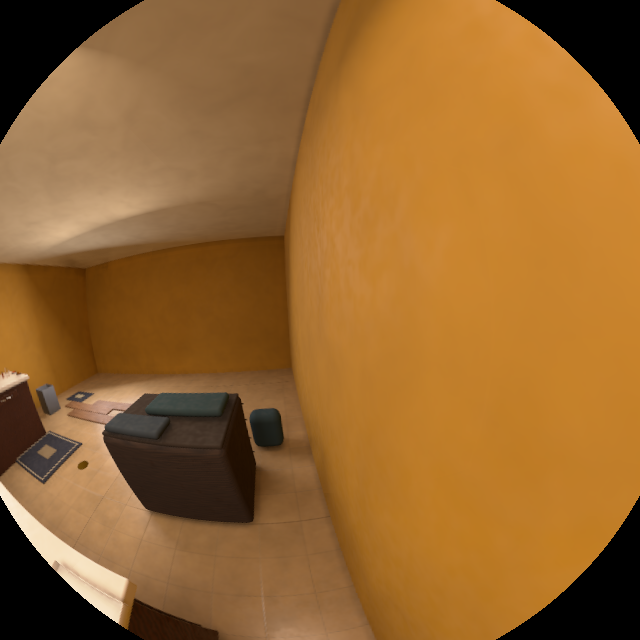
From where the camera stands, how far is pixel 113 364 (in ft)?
11.767

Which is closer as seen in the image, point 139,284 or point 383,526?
point 383,526

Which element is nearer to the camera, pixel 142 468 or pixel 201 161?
pixel 142 468

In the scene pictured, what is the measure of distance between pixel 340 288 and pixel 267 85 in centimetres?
116.7

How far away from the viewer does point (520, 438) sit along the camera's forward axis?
0.112 m

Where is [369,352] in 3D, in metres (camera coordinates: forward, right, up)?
(0.454, 0.105, -0.069)

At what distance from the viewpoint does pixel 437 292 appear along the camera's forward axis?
0.766 ft

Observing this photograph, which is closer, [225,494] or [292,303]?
[225,494]

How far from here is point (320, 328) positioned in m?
0.987

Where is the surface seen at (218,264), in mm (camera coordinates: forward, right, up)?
(3905, -1988, 1087)

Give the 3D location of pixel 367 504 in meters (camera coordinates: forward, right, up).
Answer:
(0.465, 0.136, -0.530)

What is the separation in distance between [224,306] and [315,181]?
3.700m

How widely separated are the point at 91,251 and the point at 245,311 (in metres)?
3.459

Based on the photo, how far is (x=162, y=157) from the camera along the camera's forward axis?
3.357 ft

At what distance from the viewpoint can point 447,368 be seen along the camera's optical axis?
0.726 feet

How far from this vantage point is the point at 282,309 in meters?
4.266

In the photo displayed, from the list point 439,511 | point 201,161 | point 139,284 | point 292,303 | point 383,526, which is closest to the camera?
point 439,511

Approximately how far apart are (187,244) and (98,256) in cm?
210.9

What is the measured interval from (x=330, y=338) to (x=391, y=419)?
1.539 ft

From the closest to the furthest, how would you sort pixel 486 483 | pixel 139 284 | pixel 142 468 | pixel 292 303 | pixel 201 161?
pixel 486 483 → pixel 142 468 → pixel 201 161 → pixel 292 303 → pixel 139 284

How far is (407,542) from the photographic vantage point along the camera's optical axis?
0.805 feet

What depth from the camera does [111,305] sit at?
3.445 meters

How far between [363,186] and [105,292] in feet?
19.400
